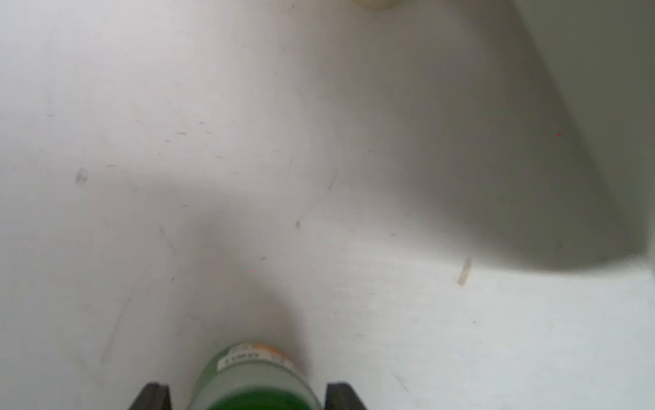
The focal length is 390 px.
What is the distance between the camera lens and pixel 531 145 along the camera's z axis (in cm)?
13.4

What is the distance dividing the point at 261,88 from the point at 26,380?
0.10 metres

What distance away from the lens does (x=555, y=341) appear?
130 mm

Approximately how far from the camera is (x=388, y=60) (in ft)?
0.41

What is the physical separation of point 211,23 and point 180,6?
11 millimetres

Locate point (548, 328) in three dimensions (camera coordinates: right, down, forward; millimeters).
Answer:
(62, 33, 130)

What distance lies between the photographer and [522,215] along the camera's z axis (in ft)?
0.43

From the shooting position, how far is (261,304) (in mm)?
112

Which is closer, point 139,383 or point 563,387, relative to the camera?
point 139,383

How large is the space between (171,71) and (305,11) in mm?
46

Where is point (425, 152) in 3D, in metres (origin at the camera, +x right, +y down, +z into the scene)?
(0.029, -0.016, 0.126)

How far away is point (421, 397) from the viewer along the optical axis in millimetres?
121

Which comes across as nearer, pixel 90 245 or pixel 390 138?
pixel 90 245

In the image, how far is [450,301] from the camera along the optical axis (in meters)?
0.12

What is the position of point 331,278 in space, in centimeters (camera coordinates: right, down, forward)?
(0.0, 2.0, 11.7)

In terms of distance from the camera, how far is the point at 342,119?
0.395ft

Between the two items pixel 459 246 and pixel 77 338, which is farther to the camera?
pixel 459 246

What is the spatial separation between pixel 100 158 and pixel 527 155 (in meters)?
0.13

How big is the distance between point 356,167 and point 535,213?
56mm

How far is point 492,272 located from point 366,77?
6.6 cm

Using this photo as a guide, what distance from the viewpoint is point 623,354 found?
5.30 inches
